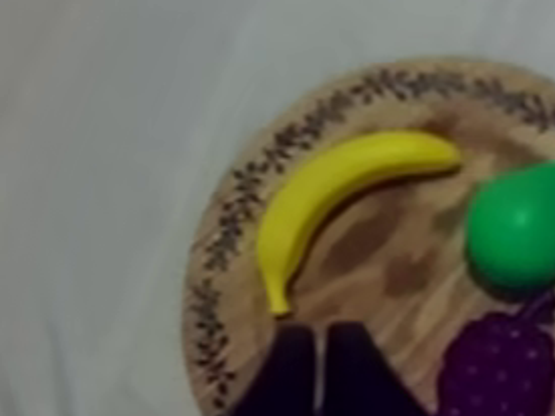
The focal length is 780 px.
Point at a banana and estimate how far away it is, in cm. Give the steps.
Position in the image: (380, 156)
Edge pixels: (260, 267), (418, 132)
Apparent span = √((418 − 260)² + (267 − 132)²) = 208 px
True span ≈ 13.5 cm
Distance from the camera = focal length × true span ÷ apparent span = 780 × 13.5 ÷ 208 = 50.6 cm
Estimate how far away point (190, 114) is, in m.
0.606
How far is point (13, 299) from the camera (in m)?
0.604
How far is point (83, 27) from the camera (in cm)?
68.2
